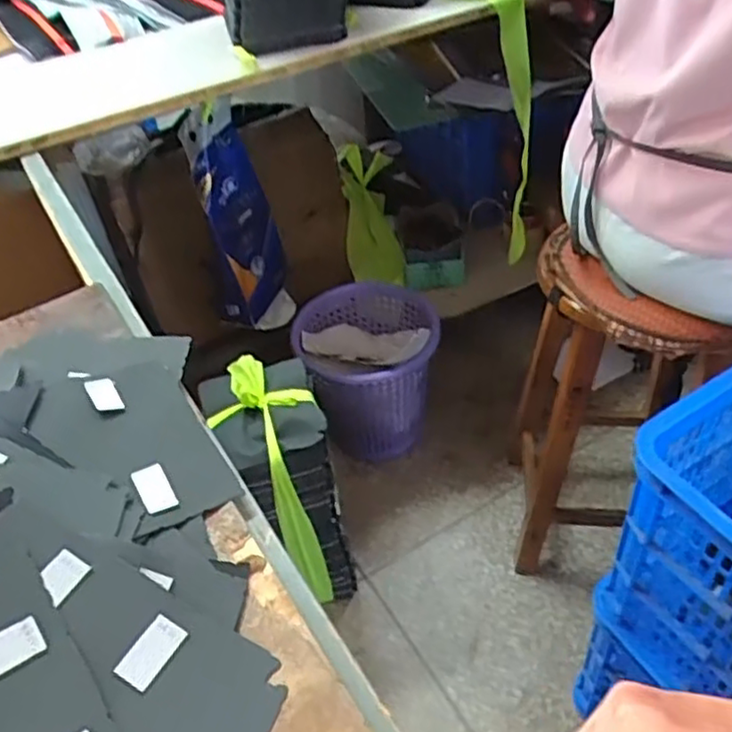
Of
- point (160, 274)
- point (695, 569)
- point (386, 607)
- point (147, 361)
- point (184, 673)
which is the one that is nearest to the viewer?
point (184, 673)

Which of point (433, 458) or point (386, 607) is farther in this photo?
point (433, 458)

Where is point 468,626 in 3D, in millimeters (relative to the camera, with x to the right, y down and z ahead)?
(177, 448, 1205)

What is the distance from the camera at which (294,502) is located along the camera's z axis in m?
1.049

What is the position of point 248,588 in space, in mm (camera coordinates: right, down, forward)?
(-72, 135, 425)

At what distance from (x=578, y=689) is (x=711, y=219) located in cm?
73.5

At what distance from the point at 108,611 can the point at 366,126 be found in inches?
101.53

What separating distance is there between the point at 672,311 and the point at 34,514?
69.3 centimetres

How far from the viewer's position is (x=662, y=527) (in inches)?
26.99

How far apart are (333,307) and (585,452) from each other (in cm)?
61.6

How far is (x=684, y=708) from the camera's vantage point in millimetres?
232

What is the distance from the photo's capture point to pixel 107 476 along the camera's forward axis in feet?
1.562

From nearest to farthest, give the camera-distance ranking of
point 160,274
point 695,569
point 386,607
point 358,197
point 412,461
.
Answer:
point 695,569, point 386,607, point 412,461, point 160,274, point 358,197

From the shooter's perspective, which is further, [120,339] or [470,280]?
[470,280]

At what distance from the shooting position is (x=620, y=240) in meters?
0.822

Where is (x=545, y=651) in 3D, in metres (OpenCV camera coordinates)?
(0.295, 0.470, 1.153)

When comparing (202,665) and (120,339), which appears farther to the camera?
(120,339)

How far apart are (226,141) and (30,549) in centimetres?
111.4

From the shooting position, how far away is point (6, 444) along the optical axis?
48.3cm

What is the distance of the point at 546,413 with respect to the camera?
131.0cm

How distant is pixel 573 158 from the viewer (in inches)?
34.95

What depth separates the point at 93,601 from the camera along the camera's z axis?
398mm

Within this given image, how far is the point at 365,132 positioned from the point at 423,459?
1.735 meters
